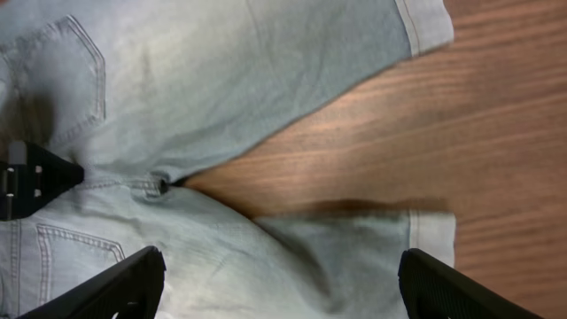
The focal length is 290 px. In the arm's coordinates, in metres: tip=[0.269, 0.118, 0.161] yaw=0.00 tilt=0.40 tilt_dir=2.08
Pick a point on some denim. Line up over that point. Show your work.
Denim: pixel (151, 85)
Going straight down, the gripper lands at: (319, 183)
Offset right in the image ~ -0.174 m
Offset up in the image ~ 0.094 m
Image right, in the arm's axes = (cos(yaw), sin(yaw)) = (cos(0.00), sin(0.00)) = (1.000, 0.000)
Image up, in the arm's axes = (-sin(yaw), cos(yaw)) = (0.000, 1.000)
Move = offset right * image right + offset up * image up = -0.174 * (1.000, 0.000) + 0.094 * (0.000, 1.000) = (-0.174, 0.094) m
Goal = tip + move = (0.269, 0.118) + (-0.174, 0.094) = (0.095, 0.212) m
Distance to move = sqrt((-0.174)**2 + 0.094**2) = 0.198 m
Lined up already (within 0.02 m)? 0.198 >= 0.02, so no
